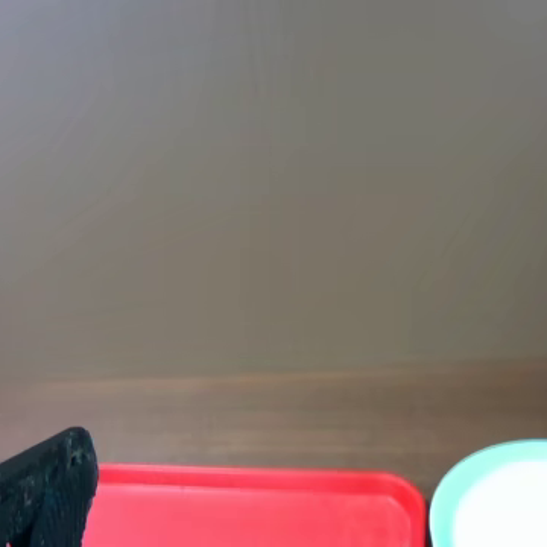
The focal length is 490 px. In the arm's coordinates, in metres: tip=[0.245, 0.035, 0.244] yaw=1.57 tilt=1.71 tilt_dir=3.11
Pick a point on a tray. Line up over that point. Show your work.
Tray: pixel (262, 506)
Spot straight below the gripper: below the image
Gap right in the image ≈ -0.106 m
Gap up in the image ≈ 0.287 m
Image right, in the arm's axes = (cos(yaw), sin(yaw)) = (cos(1.57), sin(1.57)) = (0.001, 1.000)
Image up, in the arm's axes = (-sin(yaw), cos(yaw)) = (-1.000, 0.001)
Move = gap right × image right + gap up × image up = -0.106 × (0.001, 1.000) + 0.287 × (-1.000, 0.001) = (-0.287, -0.106) m
New position = tip + move = (0.245, 0.035) + (-0.287, -0.106) = (-0.042, -0.071) m
Distance to move = √((-0.287)² + (-0.106)²) = 0.306 m
Already lined up (within 0.02 m)? 0.306 ≥ 0.02, so no
